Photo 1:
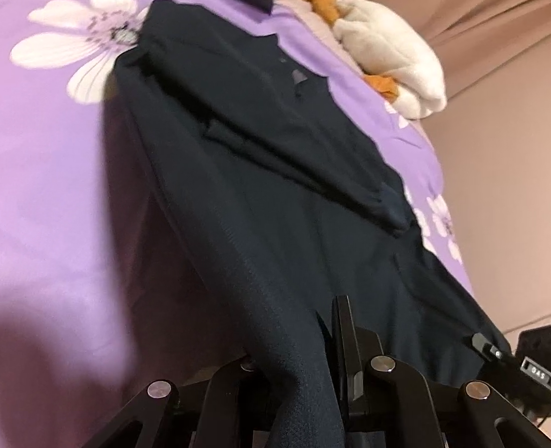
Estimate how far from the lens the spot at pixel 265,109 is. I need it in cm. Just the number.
33.3
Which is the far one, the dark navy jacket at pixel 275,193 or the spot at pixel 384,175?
spot at pixel 384,175
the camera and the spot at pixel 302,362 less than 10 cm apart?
Yep
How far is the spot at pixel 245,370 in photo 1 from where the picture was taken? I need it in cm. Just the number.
8.0
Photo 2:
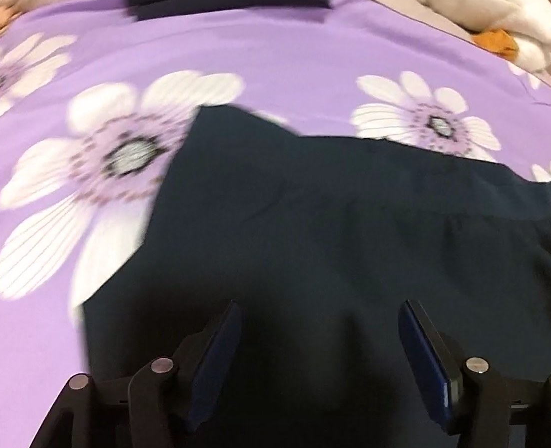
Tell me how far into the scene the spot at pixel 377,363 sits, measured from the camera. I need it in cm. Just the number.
14.7
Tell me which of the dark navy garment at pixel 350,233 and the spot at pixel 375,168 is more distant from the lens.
spot at pixel 375,168
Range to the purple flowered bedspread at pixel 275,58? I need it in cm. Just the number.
32.3
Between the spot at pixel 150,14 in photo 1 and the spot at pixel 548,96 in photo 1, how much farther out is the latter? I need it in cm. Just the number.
64.9
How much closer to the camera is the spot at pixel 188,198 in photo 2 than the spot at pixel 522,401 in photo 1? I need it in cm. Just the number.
6.3
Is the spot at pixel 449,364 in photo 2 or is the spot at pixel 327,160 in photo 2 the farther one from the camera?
spot at pixel 327,160 in photo 2
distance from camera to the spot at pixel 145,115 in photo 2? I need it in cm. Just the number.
24.0
